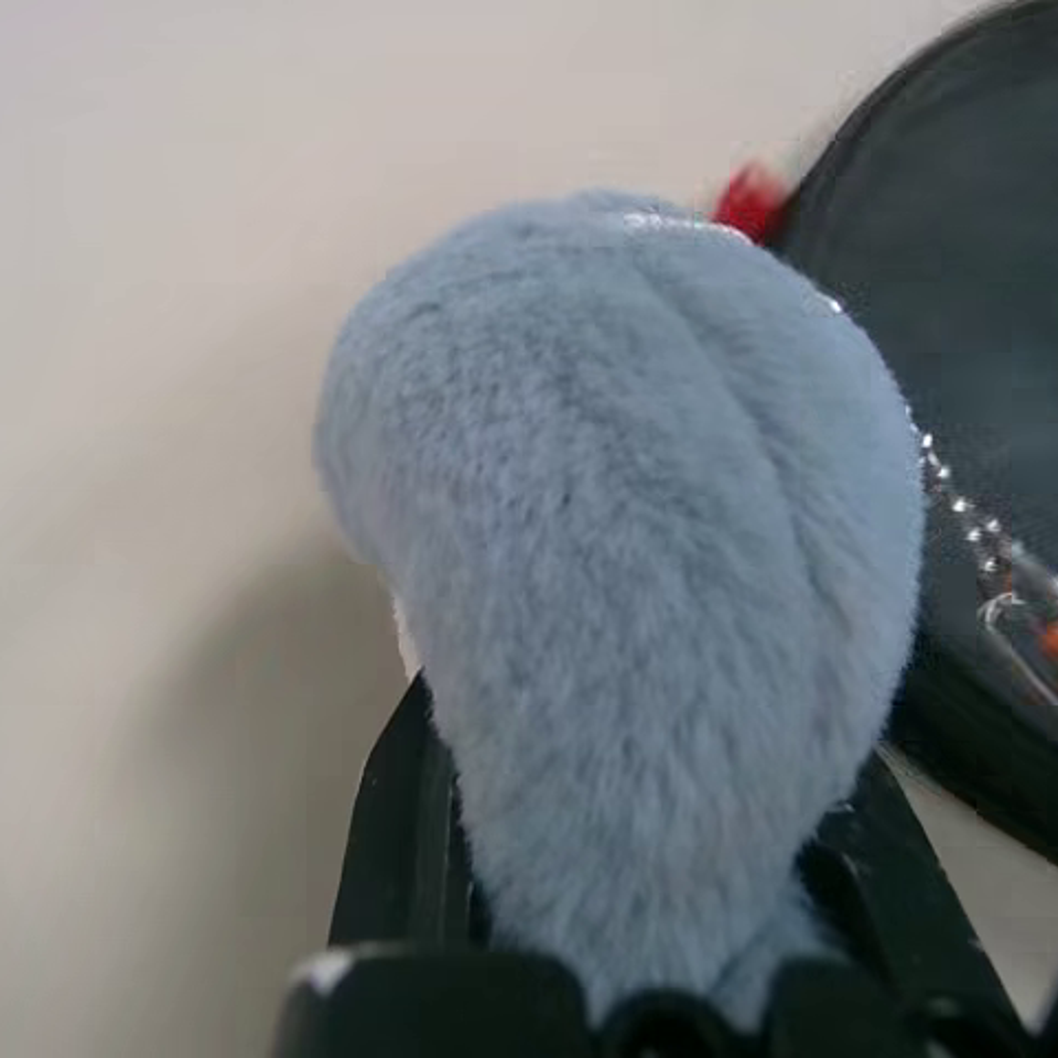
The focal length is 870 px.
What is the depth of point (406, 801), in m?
0.06
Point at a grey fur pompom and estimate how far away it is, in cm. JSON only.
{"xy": [642, 571], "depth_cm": 5.8}
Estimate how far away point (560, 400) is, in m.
0.06
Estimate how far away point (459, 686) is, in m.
0.06
